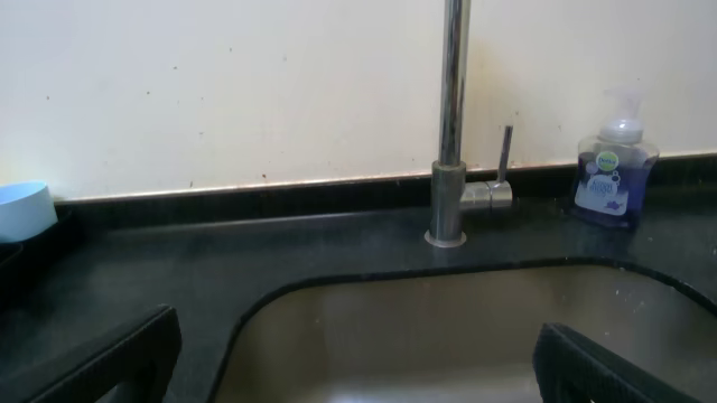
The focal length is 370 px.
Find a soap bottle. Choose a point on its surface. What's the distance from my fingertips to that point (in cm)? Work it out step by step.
Where the fingertips would meet: at (357, 335), depth: about 9.7 cm
Soap bottle: at (616, 158), depth: about 42.7 cm
Ahead = object depth - fingertip depth = 42.7 - 9.7 = 33.0 cm
Right of the fingertips: about 30.5 cm
Down from the fingertips: about -8.9 cm
Total distance = sqrt(ahead^2 + right^2 + down^2) = sqrt(33.0^2 + 30.5^2 + (-8.9)^2) = 45.8 cm
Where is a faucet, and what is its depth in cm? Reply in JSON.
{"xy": [459, 196], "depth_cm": 41.6}
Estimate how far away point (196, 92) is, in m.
0.447
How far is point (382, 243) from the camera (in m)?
0.447
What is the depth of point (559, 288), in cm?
41.7
